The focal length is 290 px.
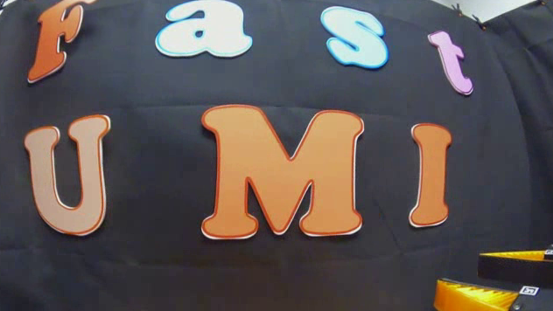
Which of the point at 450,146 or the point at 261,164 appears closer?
the point at 261,164

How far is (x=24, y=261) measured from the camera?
433mm

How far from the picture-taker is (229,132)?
1.890 feet

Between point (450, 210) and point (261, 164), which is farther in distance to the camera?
point (450, 210)

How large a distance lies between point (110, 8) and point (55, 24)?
206mm

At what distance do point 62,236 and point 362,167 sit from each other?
2.441 feet

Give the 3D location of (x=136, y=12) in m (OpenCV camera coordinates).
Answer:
(-0.369, -0.496, 0.645)

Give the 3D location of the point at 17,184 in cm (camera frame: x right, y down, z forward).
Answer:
(-63.8, 5.4, 47.5)

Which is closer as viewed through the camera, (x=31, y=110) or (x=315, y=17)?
(x=31, y=110)

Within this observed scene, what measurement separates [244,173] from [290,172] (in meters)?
0.096

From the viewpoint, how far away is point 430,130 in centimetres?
75.9

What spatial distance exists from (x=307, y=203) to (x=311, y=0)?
2.205ft

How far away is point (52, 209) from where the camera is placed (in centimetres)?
48.2

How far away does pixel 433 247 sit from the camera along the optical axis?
0.727 meters

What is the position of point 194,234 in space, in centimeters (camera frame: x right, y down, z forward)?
(-16.5, 18.3, 53.1)

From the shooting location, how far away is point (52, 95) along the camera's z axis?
1.800ft

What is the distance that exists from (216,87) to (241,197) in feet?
0.942

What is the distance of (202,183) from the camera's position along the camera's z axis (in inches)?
21.88

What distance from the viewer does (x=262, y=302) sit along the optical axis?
0.541 meters

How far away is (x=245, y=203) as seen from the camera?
55.5 centimetres

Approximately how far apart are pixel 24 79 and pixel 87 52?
227 millimetres
